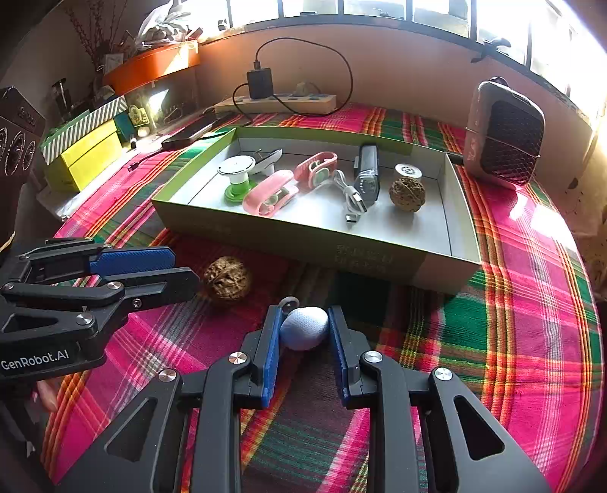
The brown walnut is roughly 0.028 metres across.
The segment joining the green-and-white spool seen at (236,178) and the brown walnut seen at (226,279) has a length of 0.098 metres.
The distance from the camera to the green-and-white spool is 0.186 metres.
